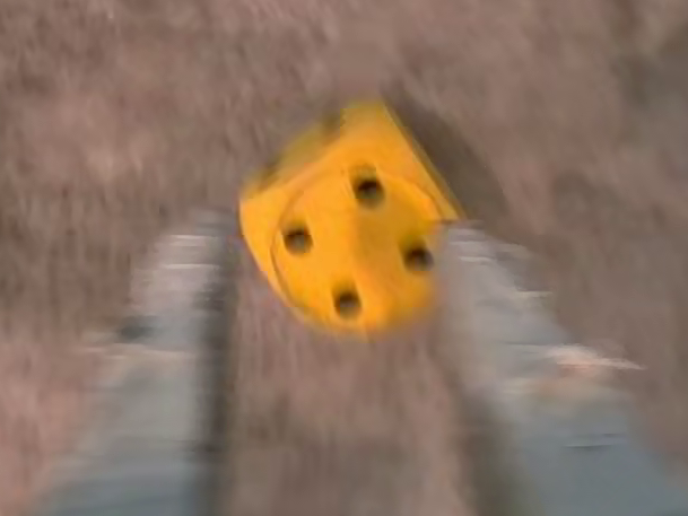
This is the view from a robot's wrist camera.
[INFO] closest to lens, the point at (x=638, y=20) or the yellow die seen at (x=353, y=224): the yellow die seen at (x=353, y=224)
[INFO] the point at (x=444, y=33) camera distance: 227 mm
[INFO] estimated depth of the point at (x=127, y=90): 229 mm
[INFO] straight-line distance the point at (x=236, y=178) to the yellow die seen at (x=353, y=224): 62 mm
[INFO] the point at (x=549, y=133) z distance from camera: 238 mm
[INFO] real distance the point at (x=444, y=33) to the point at (x=85, y=169): 123 mm
[INFO] the point at (x=236, y=178) camera depth: 240 mm
[INFO] measured depth of the point at (x=630, y=251): 252 mm
